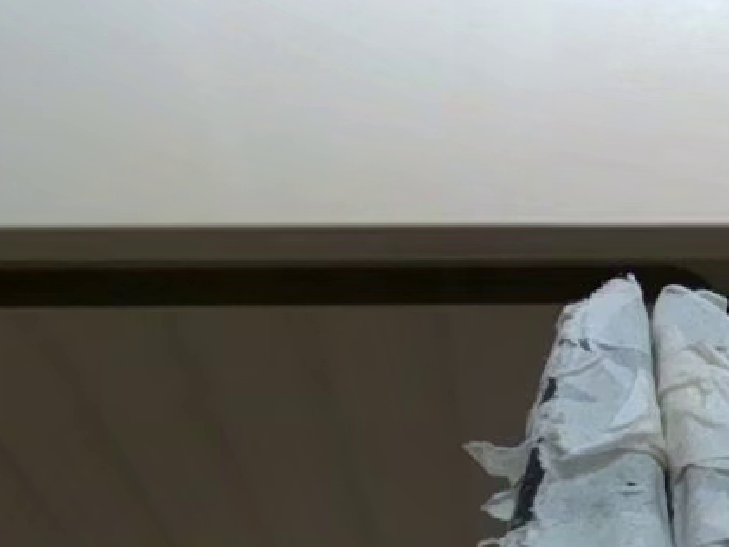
Input: Roughly how far is the closed cabinet door seen at [135, 537] from pixel [241, 437] in the actual scene (centimetres)? No need to be exact.
Output: About 11 centimetres.
Input: What's the distance to the closed cabinet door seen at [135, 537] from the camera position (centimetres)? No need to be exact.
Output: The depth is 52 centimetres.
Input: Distance, pixel [277, 501] to pixel [553, 199] (centimetres)? No need to be exact.
Output: roughly 21 centimetres
Input: How far does pixel [553, 199] lie from the point of view of this shot (centimetres)? No need to be exact.
Output: About 34 centimetres from the camera.
Input: dist pixel [158, 532] to pixel [385, 248] (centimetres)? No need to be exact.
Output: Best guess: 23 centimetres.
